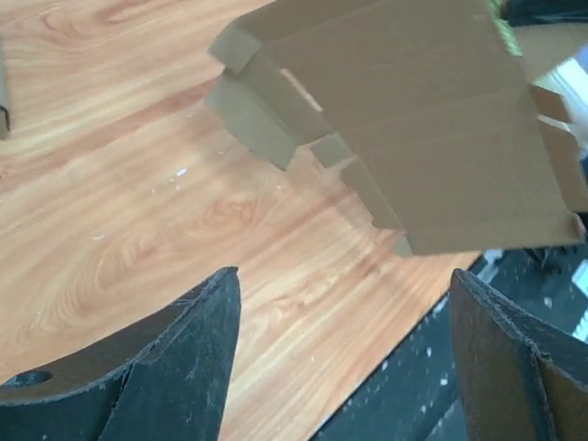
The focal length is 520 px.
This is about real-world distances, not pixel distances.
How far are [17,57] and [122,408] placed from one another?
1.322ft

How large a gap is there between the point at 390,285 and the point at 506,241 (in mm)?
117

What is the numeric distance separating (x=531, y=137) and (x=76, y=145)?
309 mm

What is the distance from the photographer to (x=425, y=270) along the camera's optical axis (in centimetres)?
45.6

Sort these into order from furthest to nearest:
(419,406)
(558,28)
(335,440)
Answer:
(419,406) > (335,440) > (558,28)

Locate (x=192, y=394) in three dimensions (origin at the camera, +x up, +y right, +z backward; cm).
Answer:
(-3.4, -2.0, -10.5)

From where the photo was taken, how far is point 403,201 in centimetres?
35.3

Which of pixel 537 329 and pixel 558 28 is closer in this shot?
pixel 537 329

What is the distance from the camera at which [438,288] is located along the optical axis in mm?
453

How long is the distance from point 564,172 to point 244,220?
0.23 metres

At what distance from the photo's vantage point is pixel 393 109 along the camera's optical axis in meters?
0.29

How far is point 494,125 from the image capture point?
11.01 inches

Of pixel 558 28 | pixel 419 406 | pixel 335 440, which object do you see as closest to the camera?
pixel 558 28

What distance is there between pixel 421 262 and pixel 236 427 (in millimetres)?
211

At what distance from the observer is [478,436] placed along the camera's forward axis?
0.365 feet

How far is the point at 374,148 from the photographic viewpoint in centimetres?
32.2

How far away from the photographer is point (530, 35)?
9.39 inches

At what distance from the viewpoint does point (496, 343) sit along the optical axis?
0.326ft

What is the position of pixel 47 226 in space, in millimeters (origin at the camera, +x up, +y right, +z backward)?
(-4, -161, -362)

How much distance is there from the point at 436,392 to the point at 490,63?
267mm

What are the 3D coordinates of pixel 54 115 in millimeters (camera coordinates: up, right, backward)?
(76, -172, -396)

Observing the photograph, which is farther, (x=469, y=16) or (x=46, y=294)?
(x=46, y=294)

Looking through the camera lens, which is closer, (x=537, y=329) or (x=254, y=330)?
(x=537, y=329)
